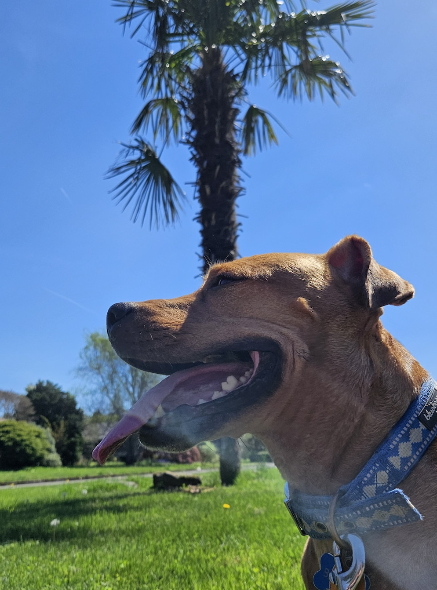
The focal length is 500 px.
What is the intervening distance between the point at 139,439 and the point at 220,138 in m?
7.74

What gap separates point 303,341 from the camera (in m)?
1.90

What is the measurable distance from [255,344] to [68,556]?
402 cm

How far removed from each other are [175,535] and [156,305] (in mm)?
4282

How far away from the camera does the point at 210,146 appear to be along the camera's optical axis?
8911 mm

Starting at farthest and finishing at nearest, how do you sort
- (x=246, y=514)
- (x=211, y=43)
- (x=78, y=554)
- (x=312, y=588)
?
(x=211, y=43)
(x=246, y=514)
(x=78, y=554)
(x=312, y=588)

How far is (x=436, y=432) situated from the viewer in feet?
5.44

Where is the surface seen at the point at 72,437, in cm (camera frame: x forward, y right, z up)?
(3244, -925, -905)

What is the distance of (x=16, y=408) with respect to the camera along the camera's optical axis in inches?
1918

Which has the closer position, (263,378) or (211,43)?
(263,378)

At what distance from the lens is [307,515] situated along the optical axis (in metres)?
1.76

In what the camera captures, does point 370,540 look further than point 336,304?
No

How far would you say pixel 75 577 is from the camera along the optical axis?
4.14m

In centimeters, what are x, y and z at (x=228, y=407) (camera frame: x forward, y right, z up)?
(188, 4, -42)

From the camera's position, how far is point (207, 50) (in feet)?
30.3

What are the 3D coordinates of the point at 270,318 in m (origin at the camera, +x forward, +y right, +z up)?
(1.98, 0.21, -0.09)

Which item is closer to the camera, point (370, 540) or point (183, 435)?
point (370, 540)

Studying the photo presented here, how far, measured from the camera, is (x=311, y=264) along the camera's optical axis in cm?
209

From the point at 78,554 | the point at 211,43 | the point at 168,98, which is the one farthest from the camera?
the point at 168,98

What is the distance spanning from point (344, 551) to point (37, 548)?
4724mm

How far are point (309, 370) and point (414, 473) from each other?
0.48 metres

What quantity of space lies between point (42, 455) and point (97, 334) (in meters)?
11.9
